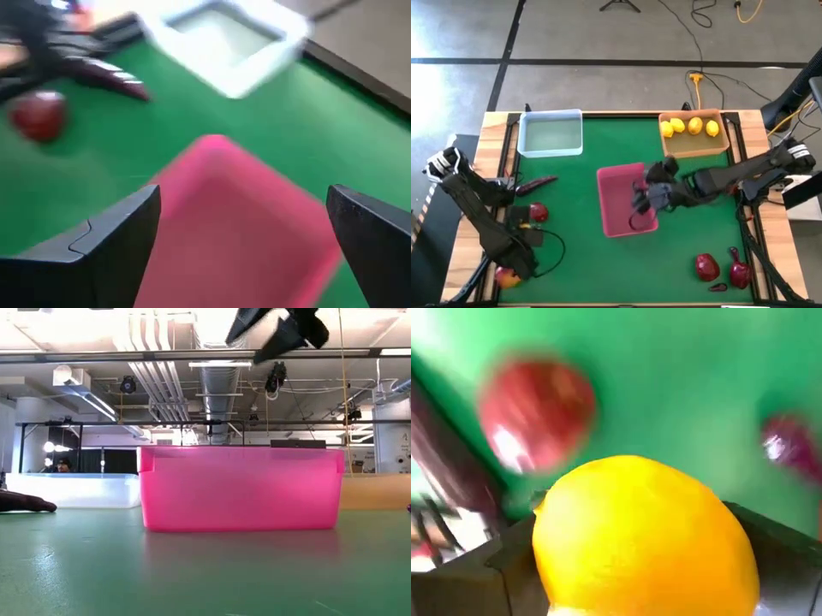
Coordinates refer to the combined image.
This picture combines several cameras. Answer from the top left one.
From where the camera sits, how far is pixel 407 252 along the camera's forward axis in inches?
2.54

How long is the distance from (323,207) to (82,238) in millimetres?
329

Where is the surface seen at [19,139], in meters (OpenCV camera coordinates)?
(-0.279, -0.021, 0.436)

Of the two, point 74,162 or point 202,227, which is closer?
point 202,227

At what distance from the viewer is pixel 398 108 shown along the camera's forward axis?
0.413 metres

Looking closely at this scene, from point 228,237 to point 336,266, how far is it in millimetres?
125

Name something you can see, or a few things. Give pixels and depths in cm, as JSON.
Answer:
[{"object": "pink-red tray", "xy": [234, 214], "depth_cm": 34.3}, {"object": "pale blue tray", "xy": [226, 34], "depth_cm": 56.5}]

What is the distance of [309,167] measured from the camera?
1.233 feet

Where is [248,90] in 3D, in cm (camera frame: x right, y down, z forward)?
(7.3, -10.7, 46.3)

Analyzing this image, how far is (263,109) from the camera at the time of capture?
0.442 meters

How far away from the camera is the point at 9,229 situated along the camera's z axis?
14.01 inches

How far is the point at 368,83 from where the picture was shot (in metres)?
0.444

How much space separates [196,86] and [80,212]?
263 mm

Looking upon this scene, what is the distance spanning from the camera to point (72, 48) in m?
0.515

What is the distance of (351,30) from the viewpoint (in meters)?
2.113

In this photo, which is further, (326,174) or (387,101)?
(387,101)

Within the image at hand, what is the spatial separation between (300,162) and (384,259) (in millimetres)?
320

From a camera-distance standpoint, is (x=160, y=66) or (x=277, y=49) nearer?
(x=277, y=49)
